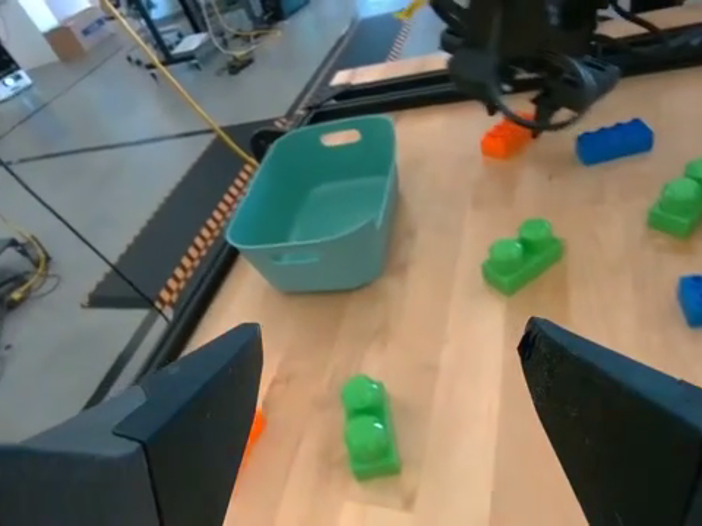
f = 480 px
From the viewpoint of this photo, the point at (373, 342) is 40.3cm away.
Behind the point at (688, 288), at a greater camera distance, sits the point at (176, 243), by 194.2cm.
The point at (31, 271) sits 254.6cm from the camera.
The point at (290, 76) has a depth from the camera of 344.2cm.
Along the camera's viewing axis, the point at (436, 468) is 31.1cm out.
